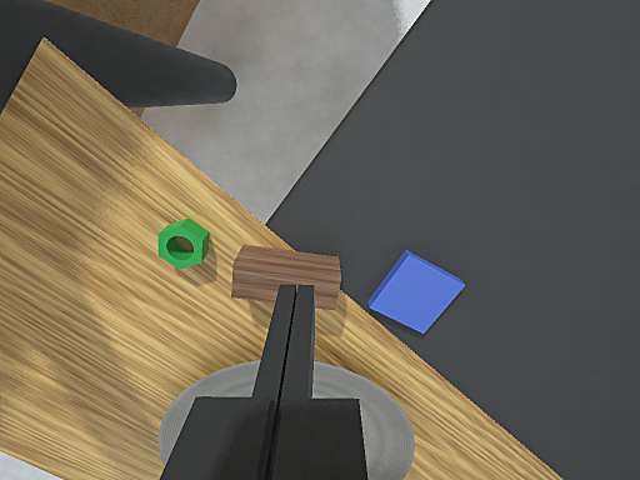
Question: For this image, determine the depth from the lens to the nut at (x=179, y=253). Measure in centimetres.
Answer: 25.3 cm

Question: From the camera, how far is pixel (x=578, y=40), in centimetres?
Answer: 20.6 cm

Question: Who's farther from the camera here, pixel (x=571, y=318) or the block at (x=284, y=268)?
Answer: pixel (x=571, y=318)

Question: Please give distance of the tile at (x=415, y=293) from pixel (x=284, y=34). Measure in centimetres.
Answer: 73.3 cm

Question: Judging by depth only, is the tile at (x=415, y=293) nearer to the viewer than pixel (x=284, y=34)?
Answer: yes

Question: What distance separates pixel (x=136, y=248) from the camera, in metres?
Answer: 0.260 m

